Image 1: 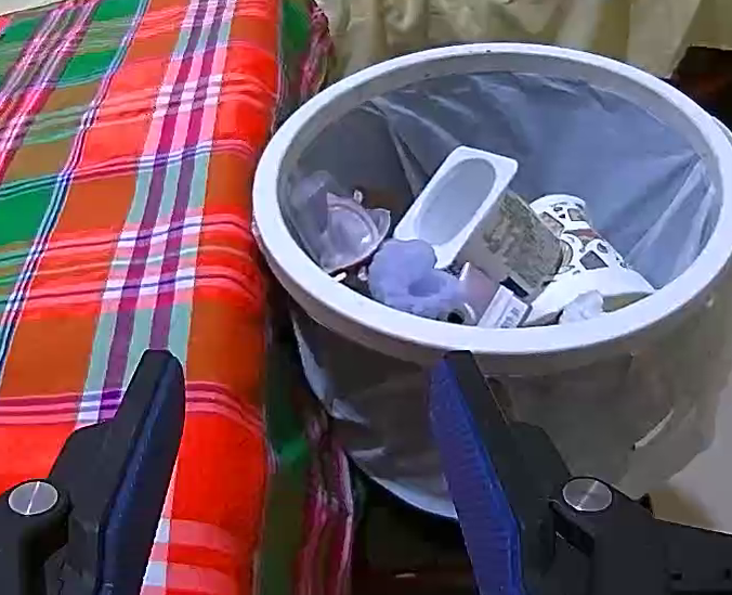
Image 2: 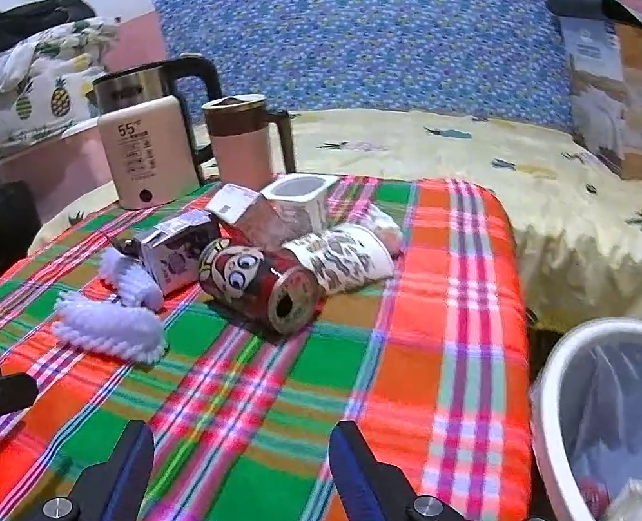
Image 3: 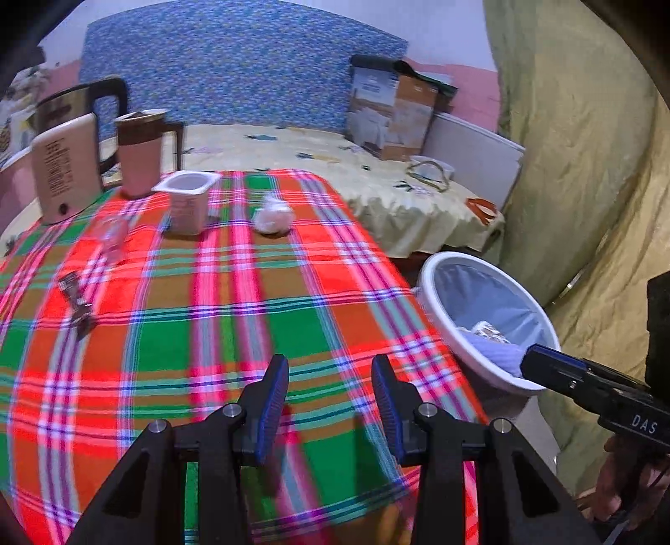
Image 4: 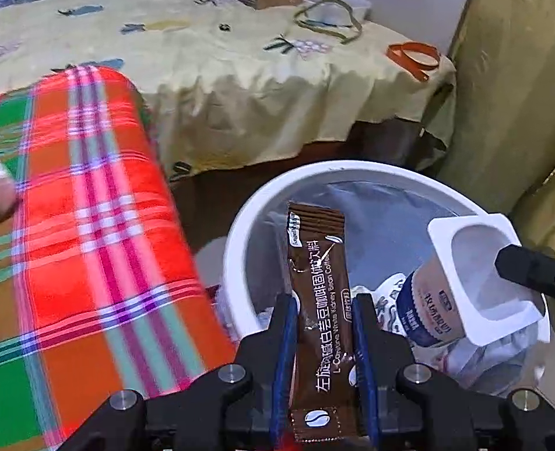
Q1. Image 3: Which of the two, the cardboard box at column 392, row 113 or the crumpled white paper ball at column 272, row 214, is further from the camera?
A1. The cardboard box is the farther one.

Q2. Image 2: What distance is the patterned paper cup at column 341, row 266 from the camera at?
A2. Depth: 30.6 cm.

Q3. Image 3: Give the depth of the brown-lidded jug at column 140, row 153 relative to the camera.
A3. Roughly 25.5 cm from the viewpoint.

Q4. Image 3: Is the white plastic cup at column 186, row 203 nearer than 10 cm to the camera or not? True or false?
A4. False

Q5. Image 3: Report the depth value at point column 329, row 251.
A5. Close to 28.7 cm.

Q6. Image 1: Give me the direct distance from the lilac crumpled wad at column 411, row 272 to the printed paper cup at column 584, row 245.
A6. That's roughly 11.2 cm.

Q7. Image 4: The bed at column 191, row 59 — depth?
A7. Depth: 61.2 cm.

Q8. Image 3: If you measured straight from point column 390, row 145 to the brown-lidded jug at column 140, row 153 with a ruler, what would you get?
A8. It's about 121.3 cm.

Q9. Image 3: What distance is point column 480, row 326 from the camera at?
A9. I'd say 34.0 cm.

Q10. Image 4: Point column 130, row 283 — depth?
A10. Looks like 19.4 cm.

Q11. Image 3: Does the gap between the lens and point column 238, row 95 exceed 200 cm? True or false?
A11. False

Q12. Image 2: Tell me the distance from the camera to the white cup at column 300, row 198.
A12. It's 34.4 cm away.

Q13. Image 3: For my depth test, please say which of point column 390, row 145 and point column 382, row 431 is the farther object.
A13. Point column 390, row 145.

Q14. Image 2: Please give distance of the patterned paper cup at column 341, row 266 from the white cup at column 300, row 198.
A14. 7.7 cm

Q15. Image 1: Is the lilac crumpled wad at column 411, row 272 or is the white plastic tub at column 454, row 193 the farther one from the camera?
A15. I think the white plastic tub.

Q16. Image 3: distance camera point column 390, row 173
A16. About 94.0 cm from the camera.

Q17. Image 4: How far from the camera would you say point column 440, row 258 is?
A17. I'd say 14.3 cm.

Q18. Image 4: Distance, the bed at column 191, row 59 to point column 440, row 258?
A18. My estimate is 61.7 cm.

